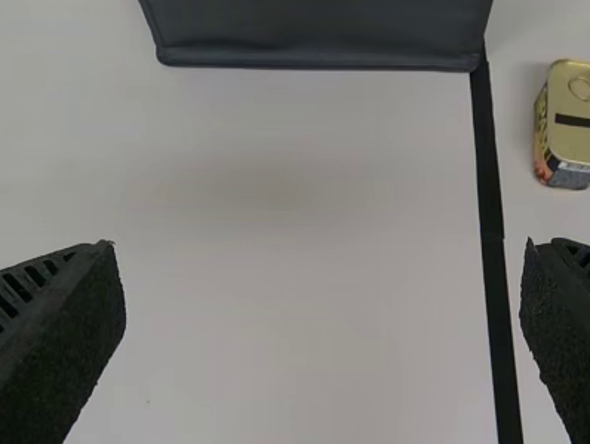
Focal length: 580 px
> Who's farther from the camera here, the point at (x=165, y=110) or the point at (x=316, y=302)? Answer in JSON.
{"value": "point at (x=165, y=110)"}
> Who's farther from the camera here, the point at (x=380, y=360) or the point at (x=340, y=119)? Answer in JSON.
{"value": "point at (x=340, y=119)"}
> Who's farther from the camera here, the point at (x=547, y=156) or the point at (x=111, y=37)? Answer in JSON.
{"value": "point at (x=111, y=37)"}
> Is the point at (x=279, y=98) less than 97 centimetres out from the lens? Answer in JSON.
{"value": true}
